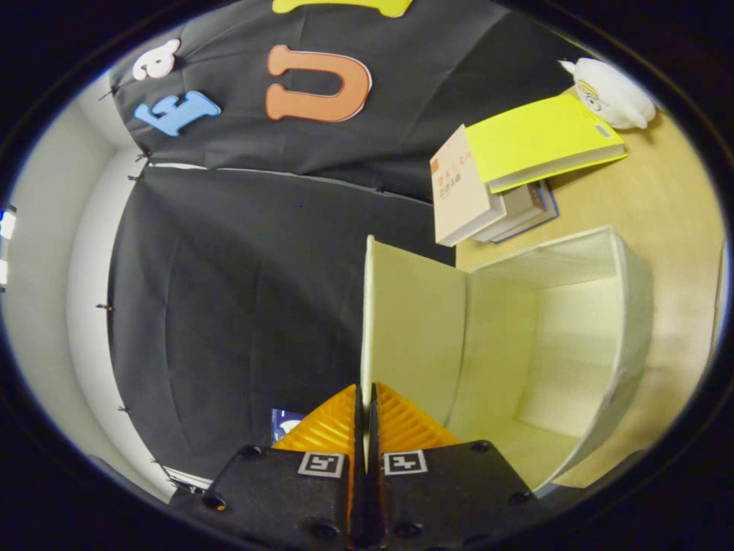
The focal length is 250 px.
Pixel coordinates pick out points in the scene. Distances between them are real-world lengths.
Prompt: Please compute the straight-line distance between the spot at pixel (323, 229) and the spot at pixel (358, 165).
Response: Best guess: 278 millimeters.

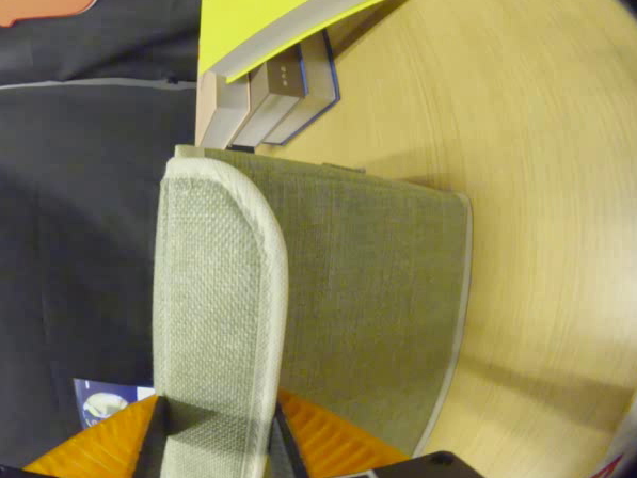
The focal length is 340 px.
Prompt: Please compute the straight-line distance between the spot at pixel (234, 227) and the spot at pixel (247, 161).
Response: Best guess: 32 millimeters.

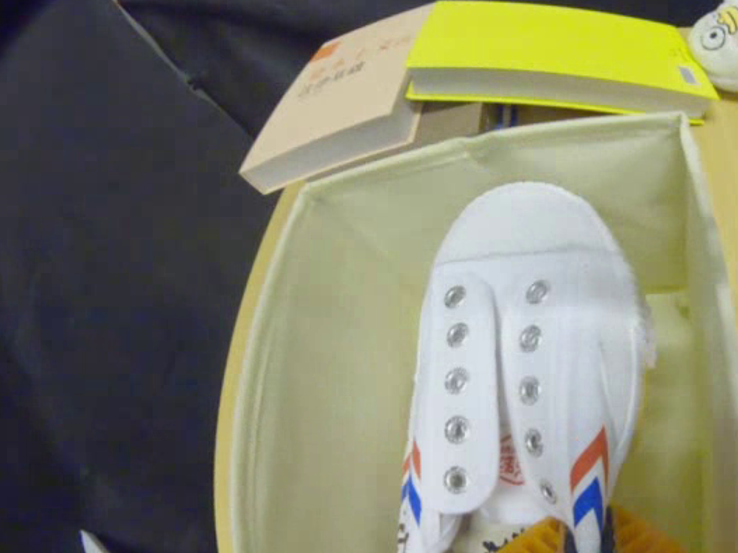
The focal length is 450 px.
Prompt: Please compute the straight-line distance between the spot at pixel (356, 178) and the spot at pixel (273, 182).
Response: Best guess: 208 millimeters.

